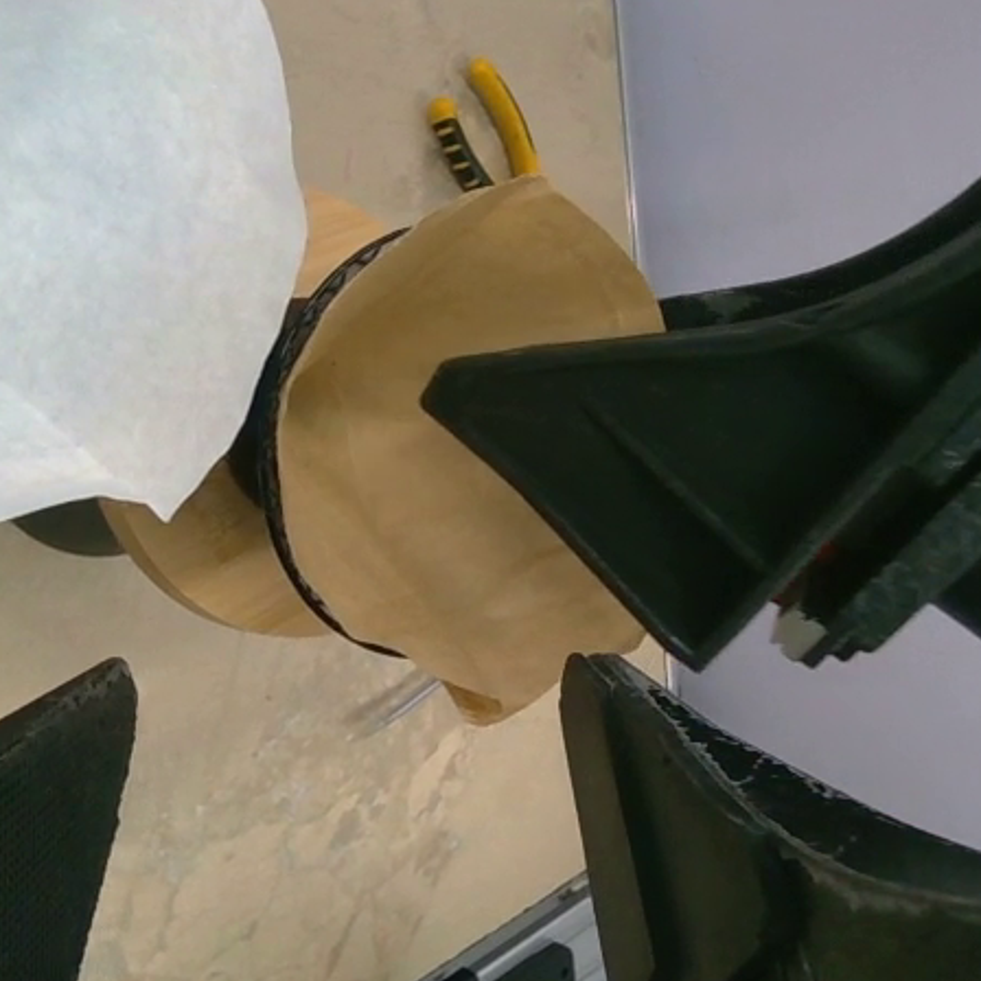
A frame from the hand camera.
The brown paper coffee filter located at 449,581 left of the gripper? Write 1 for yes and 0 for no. 0
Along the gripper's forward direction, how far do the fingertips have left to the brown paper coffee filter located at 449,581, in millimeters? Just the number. 38
